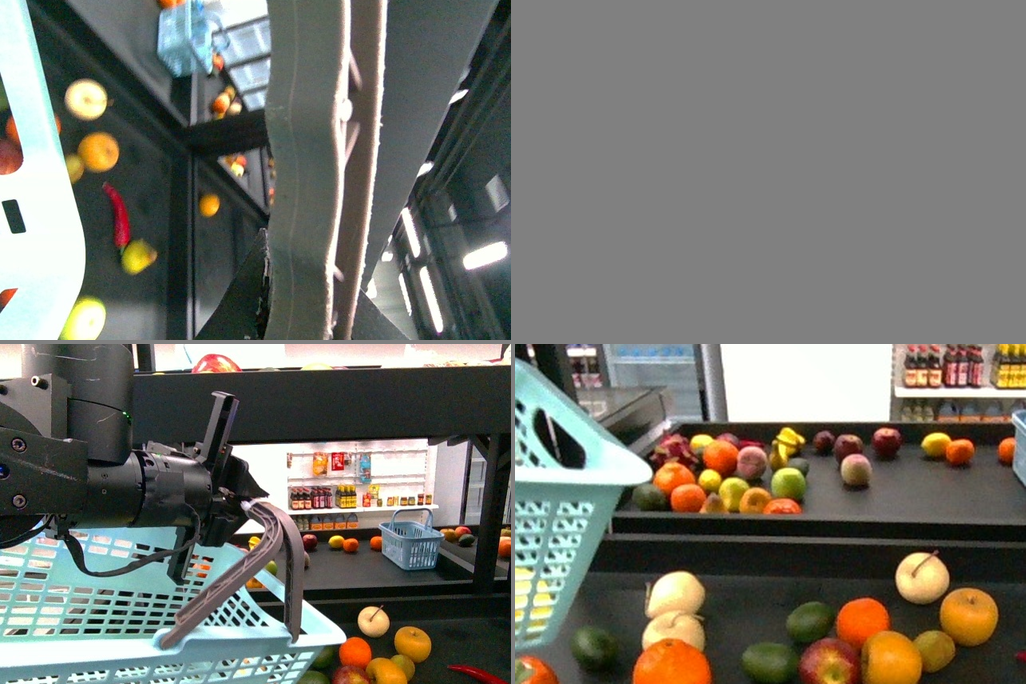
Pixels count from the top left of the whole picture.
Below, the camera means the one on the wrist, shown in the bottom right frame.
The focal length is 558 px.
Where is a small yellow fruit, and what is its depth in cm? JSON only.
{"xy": [936, 649], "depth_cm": 78.7}
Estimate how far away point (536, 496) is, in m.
0.41
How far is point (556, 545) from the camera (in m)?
0.45
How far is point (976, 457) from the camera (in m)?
1.76
